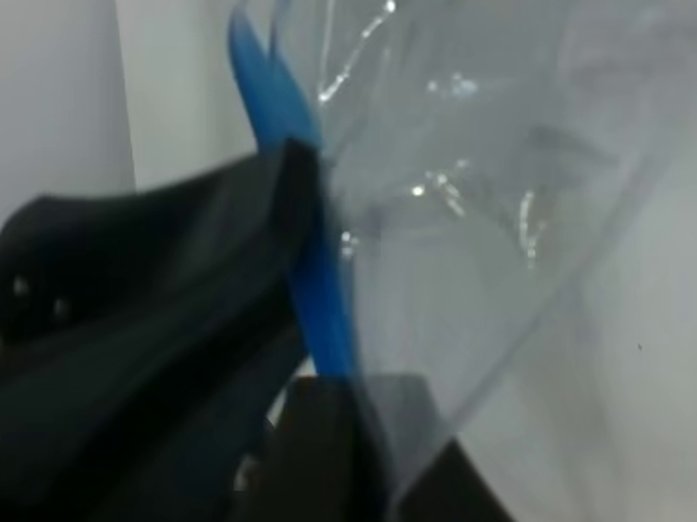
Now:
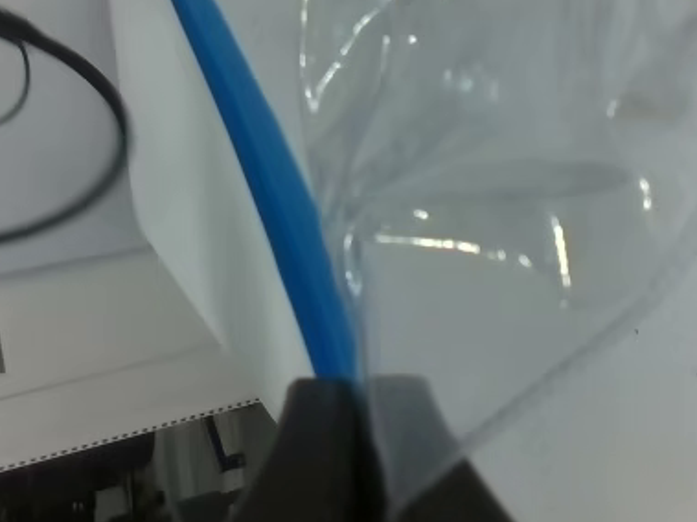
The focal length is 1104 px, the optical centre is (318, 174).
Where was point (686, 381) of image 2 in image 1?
[687, 395]
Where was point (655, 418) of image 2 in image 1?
[657, 431]
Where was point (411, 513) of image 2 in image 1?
on the gripper
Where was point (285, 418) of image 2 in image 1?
on the gripper
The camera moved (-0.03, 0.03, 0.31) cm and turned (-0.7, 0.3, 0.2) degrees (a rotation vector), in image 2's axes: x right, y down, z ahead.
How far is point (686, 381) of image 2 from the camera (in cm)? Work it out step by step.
Match in image 1: (687, 395)
Lens distortion: small
With the camera's turn undone = (687, 395) rotated by (0.7, -0.3, -0.2) degrees = (680, 379)
Shift in x = 680 - 686 = -6 px, too small to triangulate
Depth ≈ 27.4 cm
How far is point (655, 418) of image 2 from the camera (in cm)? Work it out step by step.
Match in image 1: (657, 431)
Lens distortion: small
With the camera's turn undone = (657, 431) rotated by (0.7, -0.3, -0.2) degrees = (651, 415)
Shift in x = 651 - 655 = -4 px, too small to triangulate
Depth ≈ 28.8 cm
